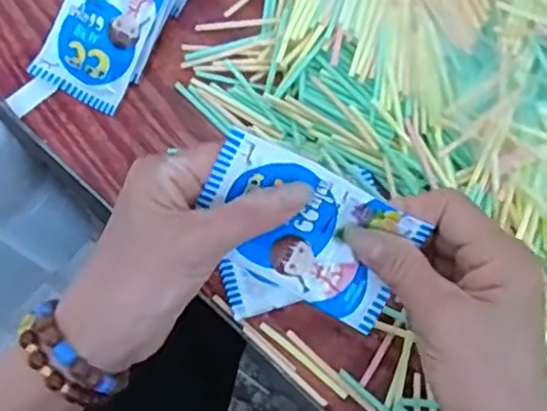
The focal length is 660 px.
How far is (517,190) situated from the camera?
1.243 ft

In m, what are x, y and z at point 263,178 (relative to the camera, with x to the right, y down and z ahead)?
(-0.005, -0.013, 0.311)

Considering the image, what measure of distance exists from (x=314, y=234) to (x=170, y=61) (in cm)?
18.6

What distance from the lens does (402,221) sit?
0.30 meters

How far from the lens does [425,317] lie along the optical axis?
0.28 m

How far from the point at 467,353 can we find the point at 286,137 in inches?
7.65

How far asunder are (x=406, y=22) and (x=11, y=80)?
260mm

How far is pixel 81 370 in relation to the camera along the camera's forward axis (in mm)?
283

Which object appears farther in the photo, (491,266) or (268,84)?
(268,84)

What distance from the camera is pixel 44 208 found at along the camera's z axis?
1.661 feet

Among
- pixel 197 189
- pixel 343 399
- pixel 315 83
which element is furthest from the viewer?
pixel 315 83

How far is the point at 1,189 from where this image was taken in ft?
1.50

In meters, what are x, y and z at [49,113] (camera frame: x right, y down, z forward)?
(-0.147, -0.060, 0.435)

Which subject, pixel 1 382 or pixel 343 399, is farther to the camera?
pixel 343 399

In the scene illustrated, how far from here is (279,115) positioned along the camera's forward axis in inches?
16.44

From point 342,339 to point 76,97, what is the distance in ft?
0.76

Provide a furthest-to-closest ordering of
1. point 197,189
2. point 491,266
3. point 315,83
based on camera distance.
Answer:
point 315,83
point 197,189
point 491,266

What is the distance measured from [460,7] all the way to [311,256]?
19.0 centimetres

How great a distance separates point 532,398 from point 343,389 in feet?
0.44

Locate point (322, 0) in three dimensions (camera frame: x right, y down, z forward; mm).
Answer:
(31, -129, 411)

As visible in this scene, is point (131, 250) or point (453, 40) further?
point (453, 40)

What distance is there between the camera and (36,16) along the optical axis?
455 mm

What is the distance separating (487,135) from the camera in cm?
38.4
